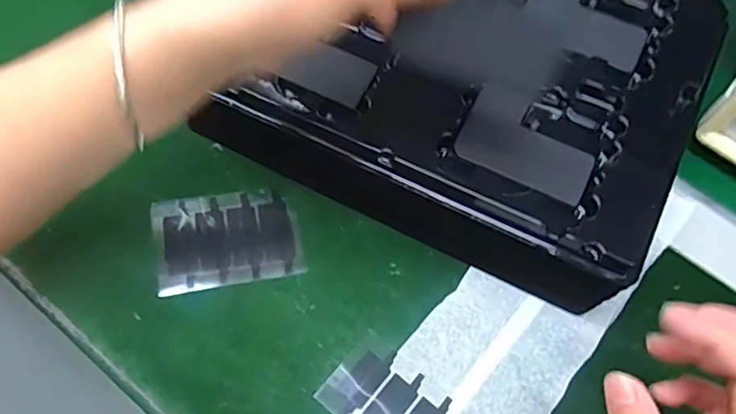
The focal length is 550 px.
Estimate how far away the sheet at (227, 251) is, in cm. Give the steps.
Edge pixels: (157, 250), (296, 228)
Physical span ≈ 9.3 cm
Apparent span = √((296 - 157)² + (250 - 228)²) = 141 px
Depth = focal length × physical span / apparent span = 550 × 9.3 / 141 = 36.3 cm
